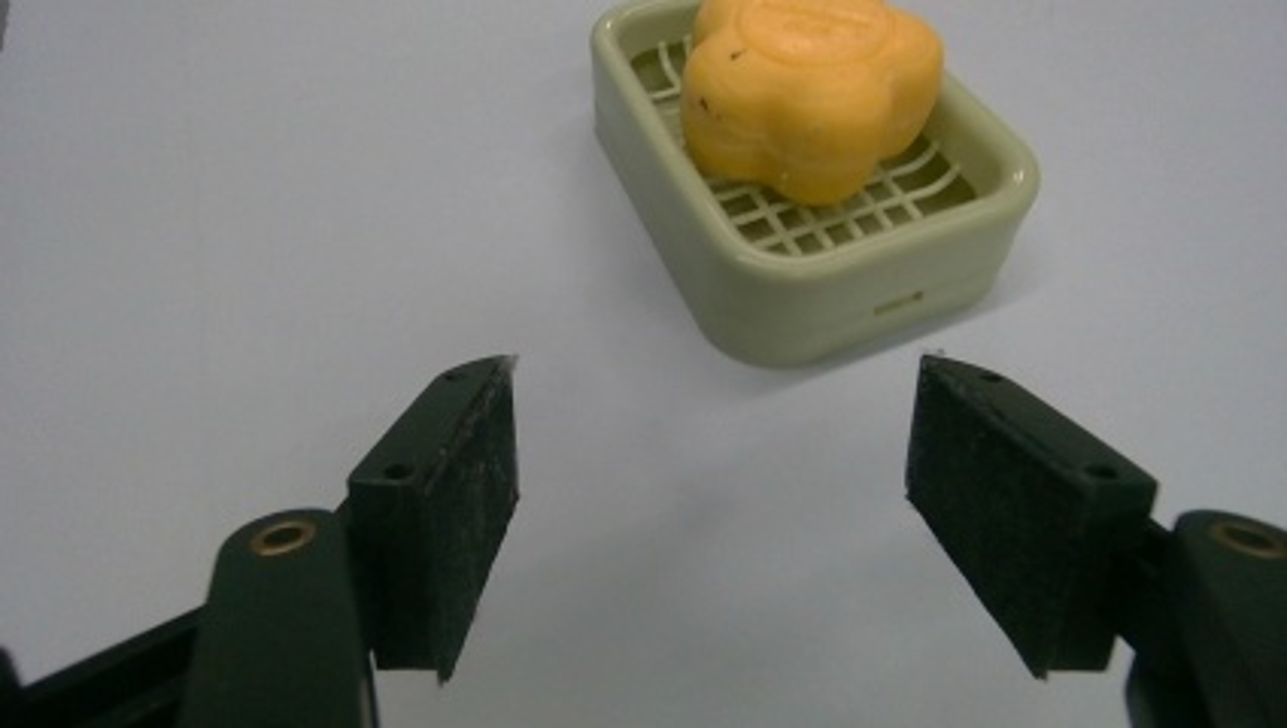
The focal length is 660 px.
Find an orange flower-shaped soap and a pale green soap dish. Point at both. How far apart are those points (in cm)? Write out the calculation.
Orange flower-shaped soap: pixel (811, 86), depth ~ 14.7 cm
Pale green soap dish: pixel (848, 280), depth ~ 14.5 cm
Offset across the image ~ 4.4 cm
Depth offset = 14.7 - 14.5 = 0.2 cm
Straight-line distance = sqrt(offset across the image**2 + depth offset**2) = sqrt(4.4**2 + 0.2**2) = 4.4 cm
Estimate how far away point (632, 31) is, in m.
0.201
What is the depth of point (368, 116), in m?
0.229
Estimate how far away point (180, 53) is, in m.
0.256
